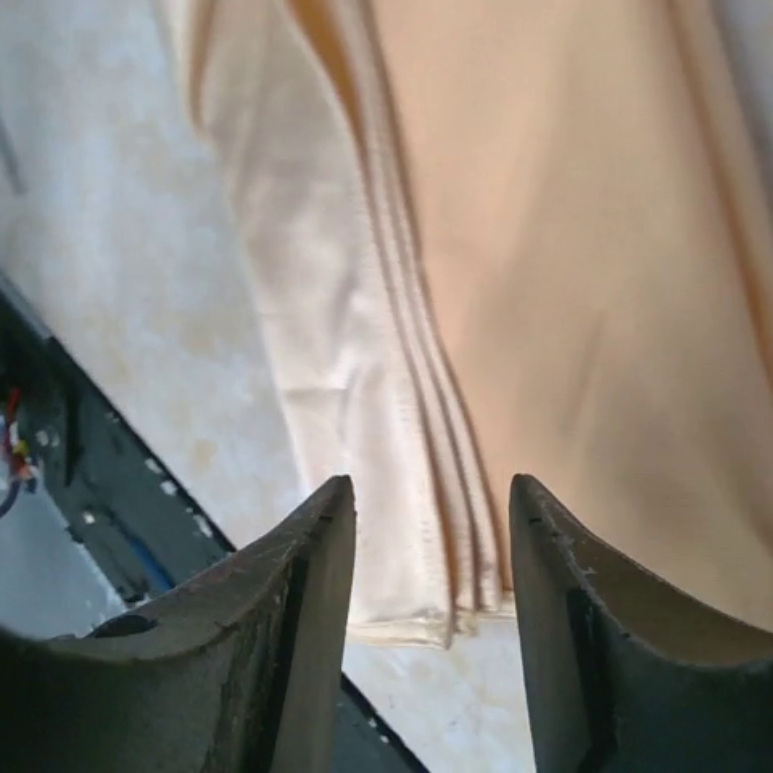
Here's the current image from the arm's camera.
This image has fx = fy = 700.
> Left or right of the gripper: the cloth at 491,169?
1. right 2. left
1.
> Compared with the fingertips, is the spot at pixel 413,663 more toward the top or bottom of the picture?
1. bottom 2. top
1.
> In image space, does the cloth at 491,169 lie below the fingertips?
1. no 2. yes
1.
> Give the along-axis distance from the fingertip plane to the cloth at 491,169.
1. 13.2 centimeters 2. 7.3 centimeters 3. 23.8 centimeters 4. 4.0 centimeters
2.
